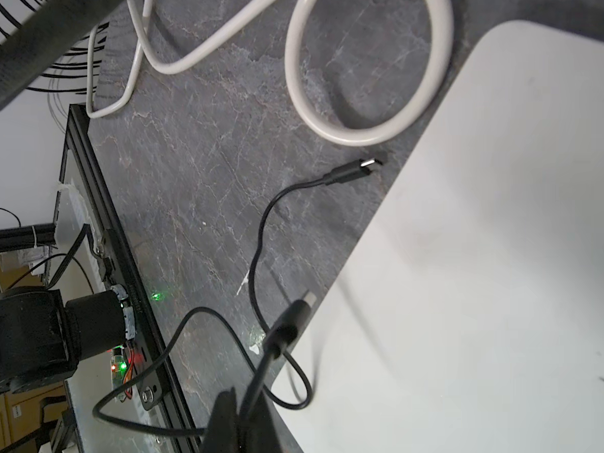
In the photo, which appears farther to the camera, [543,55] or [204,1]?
[204,1]

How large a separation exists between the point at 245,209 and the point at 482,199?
0.466 feet

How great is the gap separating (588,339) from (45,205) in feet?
2.43

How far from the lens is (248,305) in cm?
24.3

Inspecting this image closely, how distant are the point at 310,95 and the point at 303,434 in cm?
17.8

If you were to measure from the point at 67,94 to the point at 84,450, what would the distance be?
2.094 ft

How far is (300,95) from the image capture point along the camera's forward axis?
0.17 m

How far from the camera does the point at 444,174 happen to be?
5.47 inches

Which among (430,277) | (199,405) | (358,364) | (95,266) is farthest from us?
(95,266)

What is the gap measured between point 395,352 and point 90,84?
0.46m

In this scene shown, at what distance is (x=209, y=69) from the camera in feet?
0.79

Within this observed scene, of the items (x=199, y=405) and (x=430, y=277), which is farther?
(x=199, y=405)

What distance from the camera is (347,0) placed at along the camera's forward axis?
167 mm

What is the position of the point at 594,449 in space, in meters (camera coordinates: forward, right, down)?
(0.124, 0.085, 0.062)

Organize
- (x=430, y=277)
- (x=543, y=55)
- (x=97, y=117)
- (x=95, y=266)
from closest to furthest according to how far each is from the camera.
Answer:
1. (x=543, y=55)
2. (x=430, y=277)
3. (x=97, y=117)
4. (x=95, y=266)

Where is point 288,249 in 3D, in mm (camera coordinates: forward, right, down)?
(211, -10, 13)

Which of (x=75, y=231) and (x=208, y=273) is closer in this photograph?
(x=208, y=273)

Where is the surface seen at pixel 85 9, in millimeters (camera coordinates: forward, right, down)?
(69, -50, -47)

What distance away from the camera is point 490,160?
5.09 inches

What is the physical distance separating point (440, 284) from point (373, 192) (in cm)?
4.8

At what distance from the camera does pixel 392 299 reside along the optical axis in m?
0.16

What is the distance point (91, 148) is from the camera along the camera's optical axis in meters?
0.44

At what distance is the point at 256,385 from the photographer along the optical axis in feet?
0.31
